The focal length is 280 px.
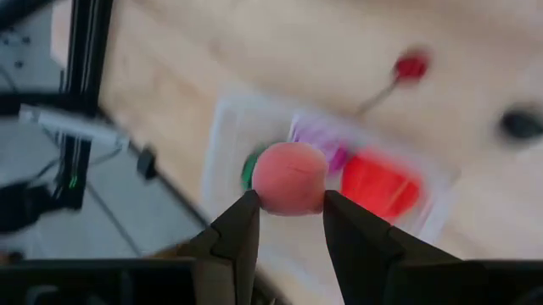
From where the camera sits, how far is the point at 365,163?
0.686ft

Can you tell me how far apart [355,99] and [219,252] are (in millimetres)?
213

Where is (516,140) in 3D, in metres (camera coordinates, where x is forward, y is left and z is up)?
(0.175, -0.158, 0.009)

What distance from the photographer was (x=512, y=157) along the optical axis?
0.627ft

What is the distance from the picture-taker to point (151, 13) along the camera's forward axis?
37.6cm

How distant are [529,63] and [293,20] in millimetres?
179

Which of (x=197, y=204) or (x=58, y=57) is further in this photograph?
(x=58, y=57)

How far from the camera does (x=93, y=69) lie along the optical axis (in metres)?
0.479

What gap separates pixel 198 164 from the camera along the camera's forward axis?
1.241 feet

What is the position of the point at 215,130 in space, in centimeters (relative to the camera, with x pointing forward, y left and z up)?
(34.5, 6.9, 3.1)

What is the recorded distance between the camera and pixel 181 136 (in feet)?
1.268

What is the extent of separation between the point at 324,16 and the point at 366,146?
0.398ft

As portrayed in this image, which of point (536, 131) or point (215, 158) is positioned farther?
point (215, 158)

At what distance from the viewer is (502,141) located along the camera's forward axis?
0.192 m

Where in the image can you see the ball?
[264, 199]

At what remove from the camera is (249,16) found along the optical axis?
286 millimetres

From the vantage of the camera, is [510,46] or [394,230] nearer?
[394,230]

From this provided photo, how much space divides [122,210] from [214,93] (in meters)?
2.018
